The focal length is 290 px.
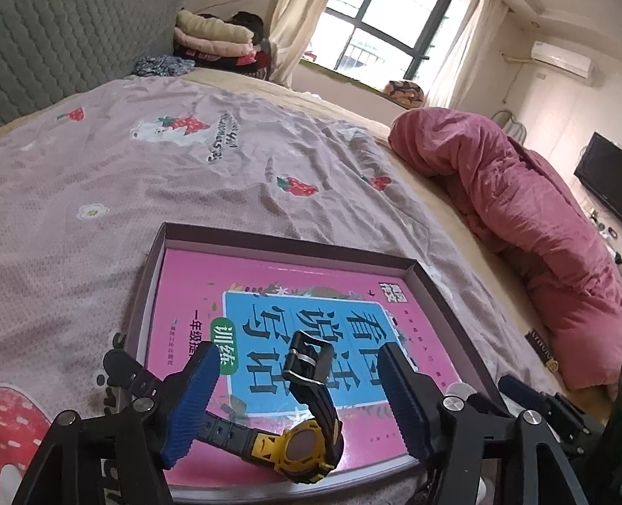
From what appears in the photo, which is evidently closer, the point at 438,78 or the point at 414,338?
the point at 414,338

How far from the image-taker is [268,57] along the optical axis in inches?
78.36

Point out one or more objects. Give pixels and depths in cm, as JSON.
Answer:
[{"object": "watch", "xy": [301, 450], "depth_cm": 13.3}, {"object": "pink book", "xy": [306, 319], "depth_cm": 25.4}]

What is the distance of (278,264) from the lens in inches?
11.74

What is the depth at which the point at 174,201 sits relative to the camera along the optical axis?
0.32 metres

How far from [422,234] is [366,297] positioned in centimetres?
26.1

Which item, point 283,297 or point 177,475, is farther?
point 283,297

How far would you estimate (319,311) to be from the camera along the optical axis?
0.27m

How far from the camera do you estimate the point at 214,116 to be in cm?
58.3

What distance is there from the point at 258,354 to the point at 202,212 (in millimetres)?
195

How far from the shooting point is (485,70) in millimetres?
2384

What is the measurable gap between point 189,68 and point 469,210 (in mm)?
1364

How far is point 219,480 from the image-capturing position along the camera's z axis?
0.397 ft

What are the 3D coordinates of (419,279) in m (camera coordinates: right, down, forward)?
(0.139, 0.033, 0.348)

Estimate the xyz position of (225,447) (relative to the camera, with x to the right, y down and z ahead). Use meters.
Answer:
(-0.051, 0.116, 0.138)

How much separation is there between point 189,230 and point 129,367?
0.510 feet

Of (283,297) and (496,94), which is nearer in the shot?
(283,297)

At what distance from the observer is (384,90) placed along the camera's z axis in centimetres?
265.0
